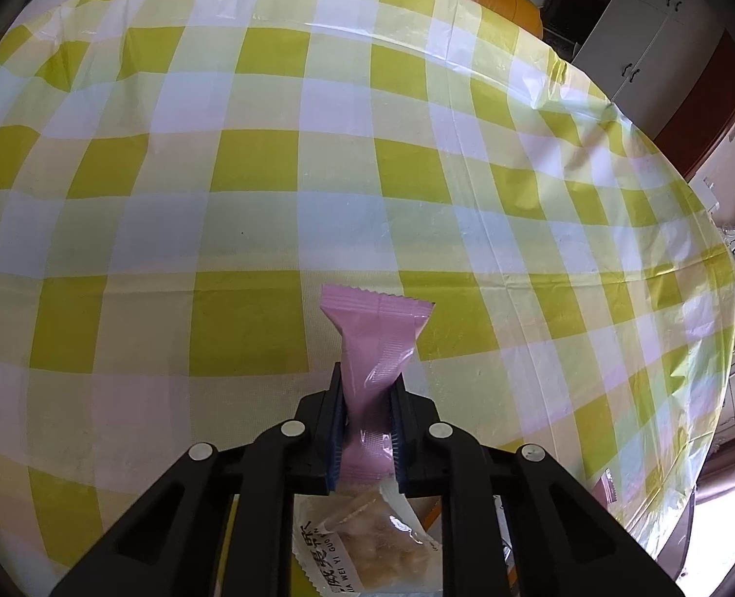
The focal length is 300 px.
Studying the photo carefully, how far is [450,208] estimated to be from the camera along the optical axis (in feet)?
0.69

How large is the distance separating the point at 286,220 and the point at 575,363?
8.96 inches

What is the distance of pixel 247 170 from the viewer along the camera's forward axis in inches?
6.67

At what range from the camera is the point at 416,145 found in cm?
21.7

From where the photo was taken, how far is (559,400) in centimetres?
16.5

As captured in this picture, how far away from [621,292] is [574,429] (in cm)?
18.5

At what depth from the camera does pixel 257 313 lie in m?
0.14

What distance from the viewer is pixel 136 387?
0.339ft

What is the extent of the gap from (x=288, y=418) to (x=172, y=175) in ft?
0.54

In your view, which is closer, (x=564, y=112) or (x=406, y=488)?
(x=406, y=488)

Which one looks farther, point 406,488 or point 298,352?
point 298,352

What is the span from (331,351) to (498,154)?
0.24 metres

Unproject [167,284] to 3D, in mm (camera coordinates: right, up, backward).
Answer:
(-103, 7, -130)

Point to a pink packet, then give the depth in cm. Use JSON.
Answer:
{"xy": [374, 345], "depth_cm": 10.4}

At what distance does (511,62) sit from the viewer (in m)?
0.24

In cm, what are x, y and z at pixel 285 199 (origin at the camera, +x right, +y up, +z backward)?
(-5.0, 6.1, -17.2)

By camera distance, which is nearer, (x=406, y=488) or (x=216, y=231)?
(x=406, y=488)

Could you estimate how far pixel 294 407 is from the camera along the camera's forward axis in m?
0.12
